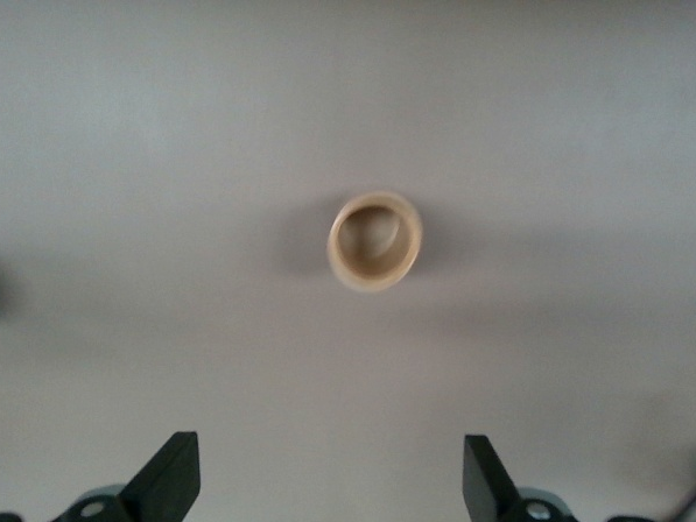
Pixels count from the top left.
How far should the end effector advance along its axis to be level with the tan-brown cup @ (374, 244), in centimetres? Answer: 36.6 centimetres
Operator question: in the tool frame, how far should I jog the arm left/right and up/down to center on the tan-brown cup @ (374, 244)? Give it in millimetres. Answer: right: 25 millimetres, up: 61 millimetres
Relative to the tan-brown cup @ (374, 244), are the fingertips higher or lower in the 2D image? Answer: lower
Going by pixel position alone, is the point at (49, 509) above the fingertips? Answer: no
